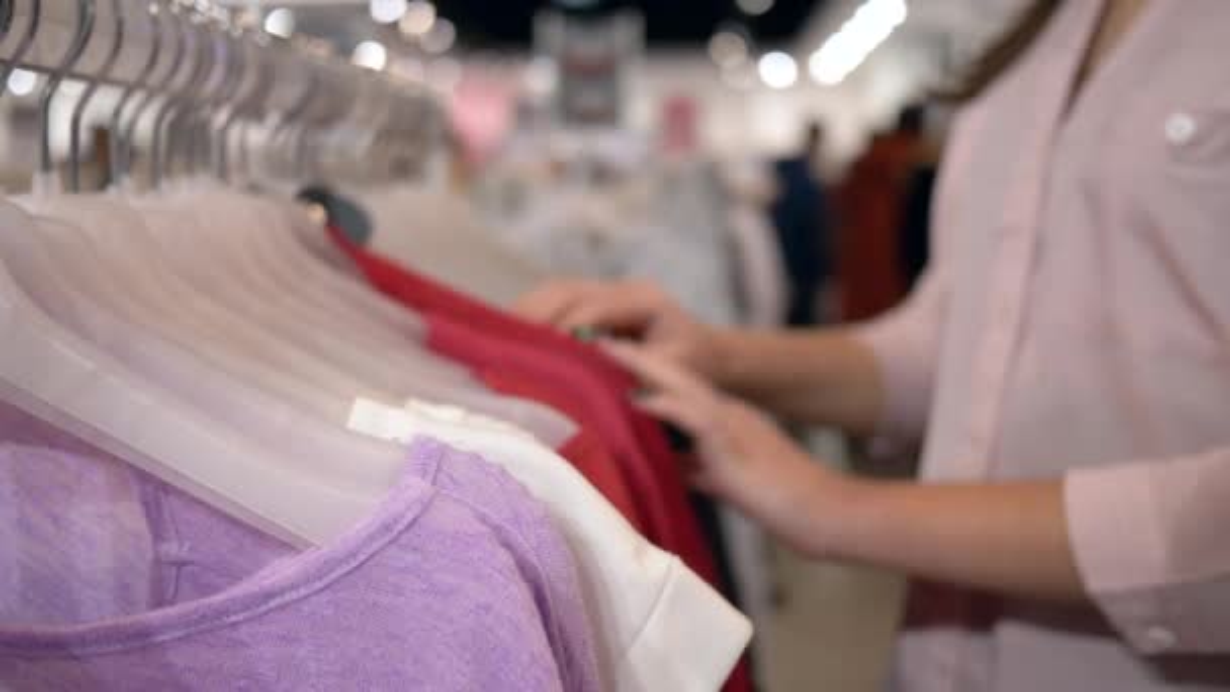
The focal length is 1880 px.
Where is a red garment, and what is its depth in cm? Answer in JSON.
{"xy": [557, 365], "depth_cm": 115.7}
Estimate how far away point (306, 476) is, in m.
0.90
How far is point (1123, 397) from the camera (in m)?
1.22
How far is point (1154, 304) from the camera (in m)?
1.20
